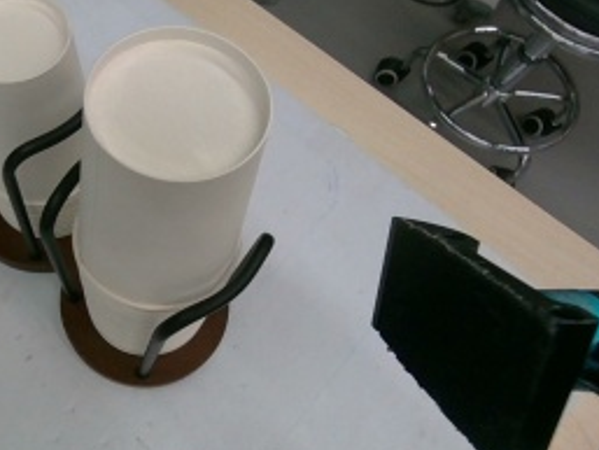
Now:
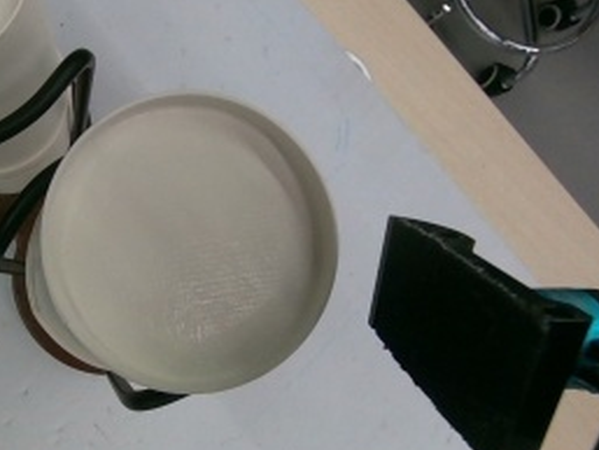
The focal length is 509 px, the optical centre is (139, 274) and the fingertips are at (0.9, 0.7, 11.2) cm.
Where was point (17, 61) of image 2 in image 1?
[62, 94]
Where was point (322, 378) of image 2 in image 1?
[350, 388]
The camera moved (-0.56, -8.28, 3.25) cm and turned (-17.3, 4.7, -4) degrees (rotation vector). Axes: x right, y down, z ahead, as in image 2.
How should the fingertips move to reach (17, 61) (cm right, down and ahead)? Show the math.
In image 1: (62, 94)
Lens distortion: small
Corrected for the turn = (62, 94) rotated by (17.3, -4.7, 4) degrees = (22, -120)
Disparity in y = -120 - 61 = -181 px
Pixels from centre = -120 - 274 = -394 px
Depth = (focal length * move down - pixels from centre * move ahead) / disparity = (509 * (-8.28) - (-394) * 3.25) / (-181) = (-4214.52 - (-1280.5)) / (-181) = -2934.02 / (-181) = 16.2 cm
Right of the camera = (x - centre x) * depth / focal length = (17 - 139) * 16.2 / 509 = -3.9 cm
Down from the camera = (y - centre y) * depth / focal length = (61 - 274) * 16.2 / 509 = -6.8 cm
Offset = (right, down, depth) - fingertips = (-3.9, -6.8, 16.2) - (0.9, 0.7, 11.2) = (-4.8, -7.5, 5.0) cm
If I closed now, would that point be between the fingertips? no
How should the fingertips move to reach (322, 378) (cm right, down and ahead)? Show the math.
In image 1: (350, 388)
Lens distortion: small
Corrected for the turn = (350, 388) rotated by (17.3, -4.7, 4) degrees = (295, 244)
Disparity in y = 244 - 378 = -134 px
Pixels from centre = 244 - 274 = -30 px
Depth = (focal length * move down - pixels from centre * move ahead) / disparity = (509 * (-8.28) - (-30) * 3.25) / (-134) = (-4214.52 - (-97.5)) / (-134) = -4117.02 / (-134) = 30.7 cm
Right of the camera = (x - centre x) * depth / focal length = (322 - 139) * 30.7 / 509 = 11.0 cm
Down from the camera = (y - centre y) * depth / focal length = (378 - 274) * 30.7 / 509 = 6.3 cm
Offset = (right, down, depth) - fingertips = (11.0, 6.3, 30.7) - (0.9, 0.7, 11.2) = (10.1, 5.6, 19.5) cm
If I closed now, would that point be between the fingertips? no
